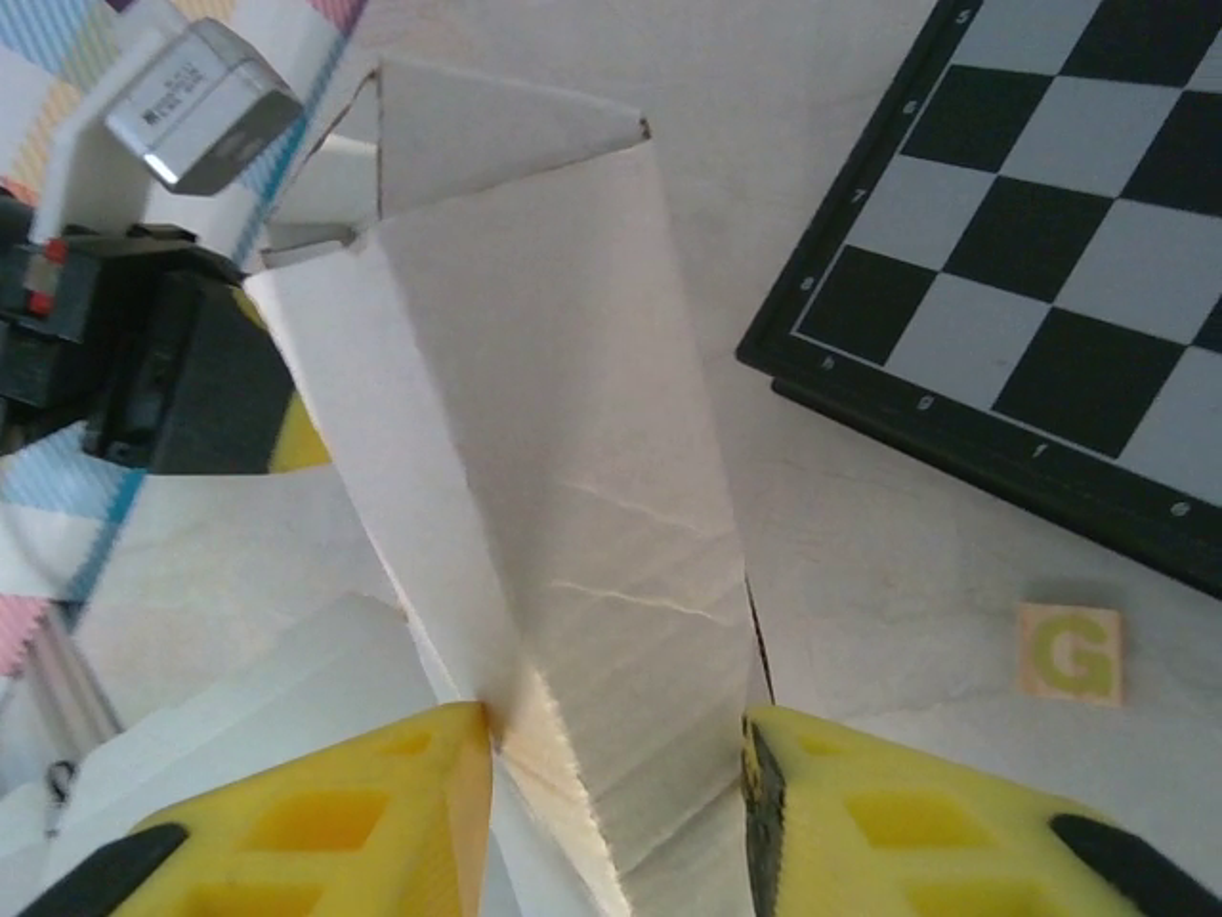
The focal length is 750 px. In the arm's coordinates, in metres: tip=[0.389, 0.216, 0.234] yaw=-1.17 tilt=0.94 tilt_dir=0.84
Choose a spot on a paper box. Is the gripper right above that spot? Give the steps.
Paper box: pixel (489, 354)
Where the gripper would land: (614, 744)
Gap right in the image ~ 0.014 m, after correcting for the viewing angle (in raw pixels, the point is left of the landing spot)
Gap up in the image ~ 0.031 m
Image right, in the arm's axes = (cos(yaw), sin(yaw)) = (cos(-1.17), sin(-1.17)) = (0.390, -0.921)
Image up, in the arm's axes = (-sin(yaw), cos(yaw)) = (0.921, 0.390)
Move = gap right * image right + gap up * image up = 0.014 * (0.390, -0.921) + 0.031 * (0.921, 0.390) = (0.034, -0.001) m
Goal = tip + move = (0.389, 0.216) + (0.034, -0.001) = (0.423, 0.215) m
Length of the move = sqrt(0.034**2 + (-0.001)**2) = 0.034 m
Lined up (within 0.02 m)? 0.034 >= 0.02, so no
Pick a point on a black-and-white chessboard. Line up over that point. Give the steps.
Black-and-white chessboard: pixel (995, 300)
Where the gripper would land: (614, 744)
Gap right in the image ~ 0.053 m
Gap up in the image ~ 0.140 m
Image right, in the arm's axes = (cos(yaw), sin(yaw)) = (cos(-1.17), sin(-1.17)) = (0.390, -0.921)
Image up, in the arm's axes = (-sin(yaw), cos(yaw)) = (0.921, 0.390)
Move = gap right * image right + gap up * image up = 0.053 * (0.390, -0.921) + 0.140 * (0.921, 0.390) = (0.150, 0.006) m
Goal = tip + move = (0.389, 0.216) + (0.150, 0.006) = (0.539, 0.222) m
Length of the move = sqrt(0.150**2 + 0.006**2) = 0.150 m
Lined up before moving (within 0.02 m)? 0.150 >= 0.02, so no
